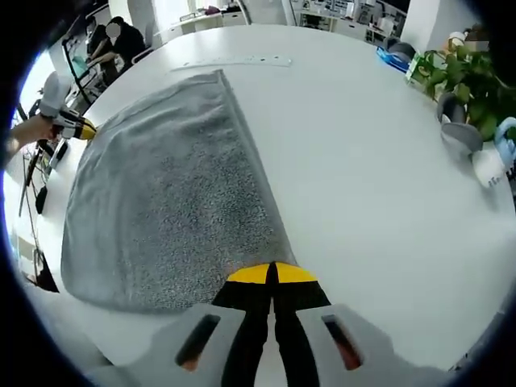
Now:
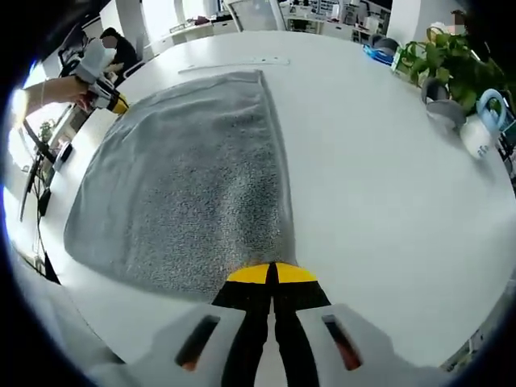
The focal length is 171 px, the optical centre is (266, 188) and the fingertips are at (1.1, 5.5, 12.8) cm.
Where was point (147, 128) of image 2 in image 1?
[116, 150]
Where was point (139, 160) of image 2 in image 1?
[115, 183]
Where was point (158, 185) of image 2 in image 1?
[138, 206]
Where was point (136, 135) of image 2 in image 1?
[107, 159]
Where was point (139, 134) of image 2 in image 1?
[110, 157]
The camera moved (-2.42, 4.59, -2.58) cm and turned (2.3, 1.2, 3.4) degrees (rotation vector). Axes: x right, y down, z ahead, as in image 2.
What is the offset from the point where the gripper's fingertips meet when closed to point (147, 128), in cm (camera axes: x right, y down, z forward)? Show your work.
Same point in image 1: (116, 150)
Lens distortion: too large to triangulate
Depth by eye ≈ 19.9 cm
Right of the camera ≈ -17.9 cm
Down from the camera ≈ -9.0 cm
Offset = (right, down, depth) - fingertips = (-17.9, -9.0, 19.9) - (1.1, 5.5, 12.8) = (-19.0, -14.5, 7.1) cm
Between the fingers? no
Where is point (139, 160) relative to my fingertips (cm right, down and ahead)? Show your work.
Same point in image 1: (115, 183)
Lens distortion: too large to triangulate
Depth by eye ≈ 17.3 cm
Right of the camera ≈ -16.6 cm
Down from the camera ≈ -3.7 cm
Offset = (right, down, depth) - fingertips = (-16.6, -3.7, 17.3) - (1.1, 5.5, 12.8) = (-17.7, -9.2, 4.5) cm
Between the fingers? no
